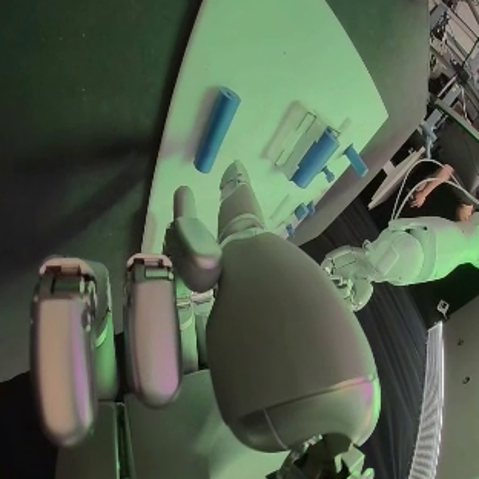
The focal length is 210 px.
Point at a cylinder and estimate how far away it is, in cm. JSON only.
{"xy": [215, 129], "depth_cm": 12.3}
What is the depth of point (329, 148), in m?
0.19
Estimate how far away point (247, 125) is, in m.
0.15
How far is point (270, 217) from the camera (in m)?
0.34
